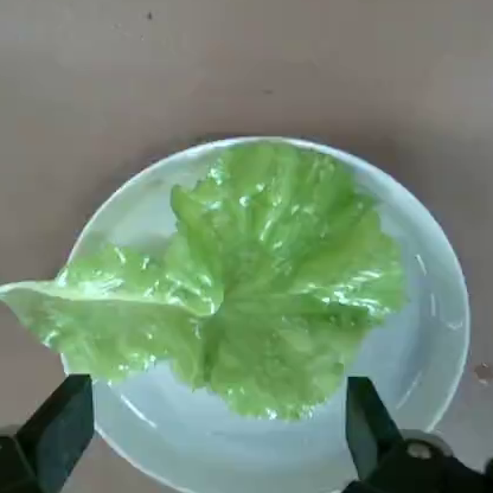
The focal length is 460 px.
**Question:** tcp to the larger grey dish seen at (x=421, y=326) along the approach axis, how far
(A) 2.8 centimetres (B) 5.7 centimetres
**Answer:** (B) 5.7 centimetres

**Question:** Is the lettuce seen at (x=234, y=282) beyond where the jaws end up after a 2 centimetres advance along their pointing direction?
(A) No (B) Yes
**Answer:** (B) Yes

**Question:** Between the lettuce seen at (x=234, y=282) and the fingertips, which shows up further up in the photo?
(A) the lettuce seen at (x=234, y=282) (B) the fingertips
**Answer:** (A) the lettuce seen at (x=234, y=282)

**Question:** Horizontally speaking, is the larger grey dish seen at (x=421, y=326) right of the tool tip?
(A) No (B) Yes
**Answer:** (B) Yes

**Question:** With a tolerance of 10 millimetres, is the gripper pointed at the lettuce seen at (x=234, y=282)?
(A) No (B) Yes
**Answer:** (A) No

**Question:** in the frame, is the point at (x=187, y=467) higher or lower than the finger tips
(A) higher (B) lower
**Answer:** (B) lower

